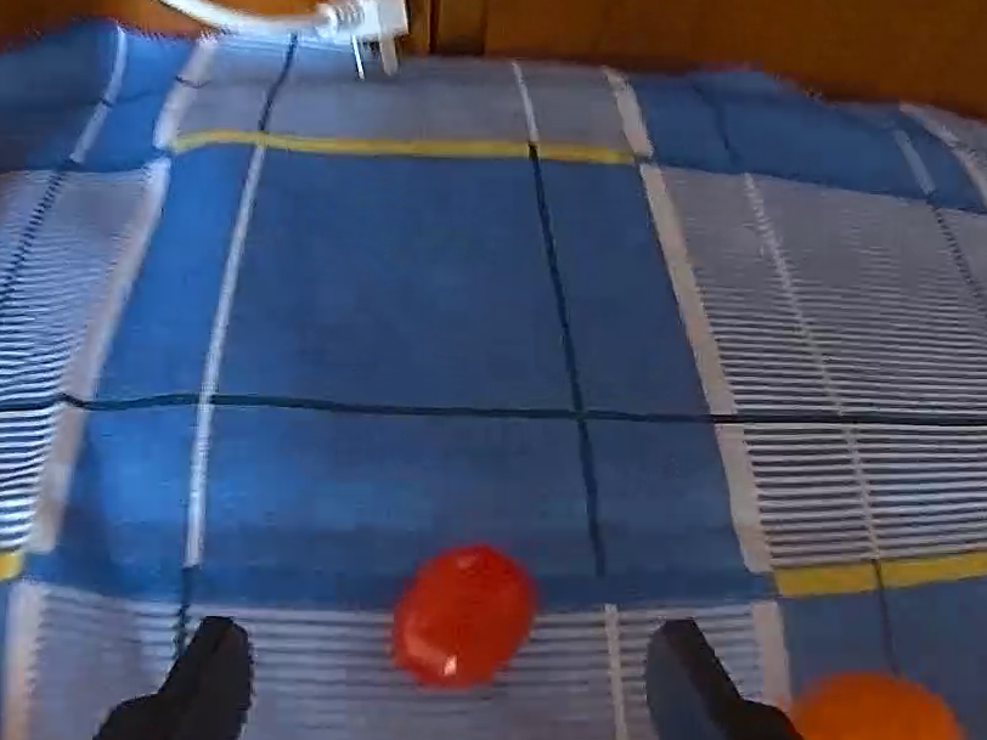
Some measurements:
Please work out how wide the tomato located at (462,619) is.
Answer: About 2.5cm across.
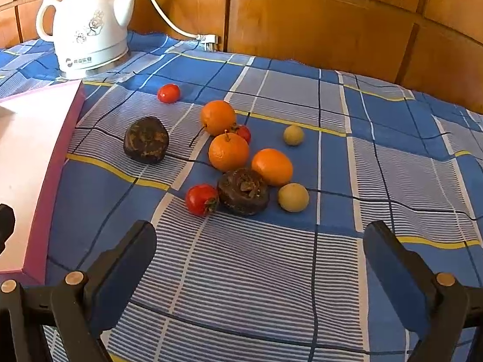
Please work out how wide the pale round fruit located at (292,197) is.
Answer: About 2.7cm across.
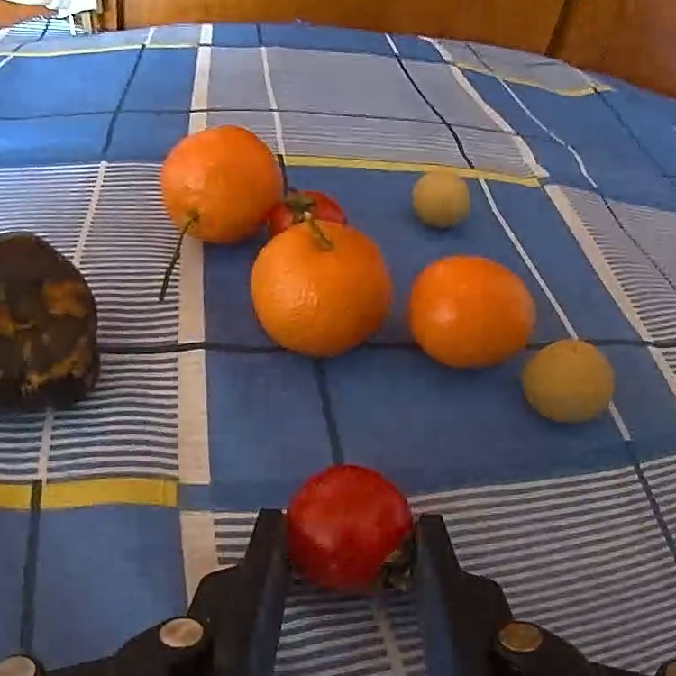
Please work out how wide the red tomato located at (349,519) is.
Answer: About 2.4cm across.
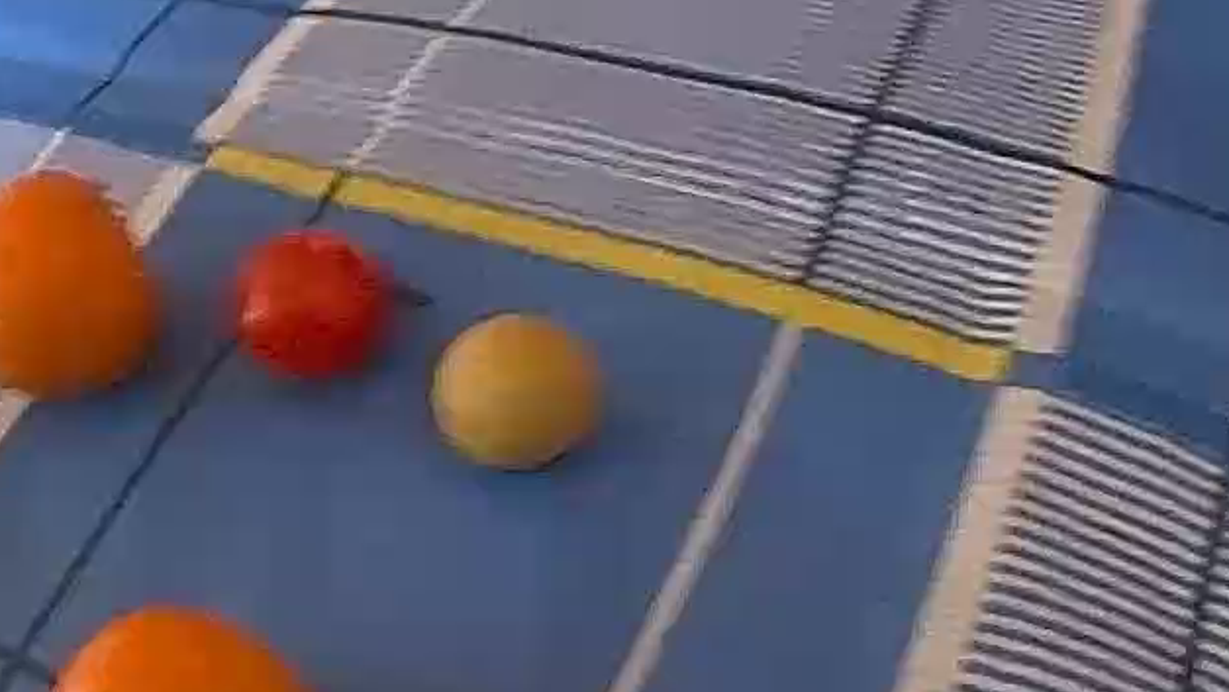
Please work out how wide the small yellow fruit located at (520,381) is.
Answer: About 2.6cm across.
